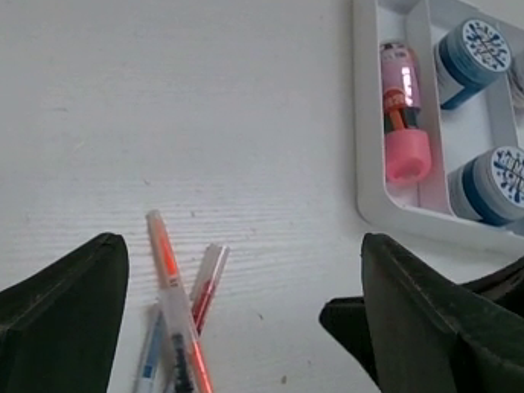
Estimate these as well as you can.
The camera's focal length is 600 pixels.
**To keep clear of the dark pen @ (186, 390), should the operator jog the gripper to the left or right, as seen in the camera image?**
right

**Which way, left or right, should you tell someone standing in front of the camera and facing it to turn so the orange highlighter @ (175, 306) is straight ahead?**
right

**Suppose a check flags an error unless the dark pen @ (186, 390) sits right of the gripper from the camera's view. Would the check pass?**
no

**Working up from the photo's lower edge, would the dark pen @ (186, 390) be met later than the orange highlighter @ (175, 306)?**
no

**Reading the photo row by row from the bottom, which of the orange highlighter @ (175, 306) or the dark pen @ (186, 390) would you reach first?**
the dark pen

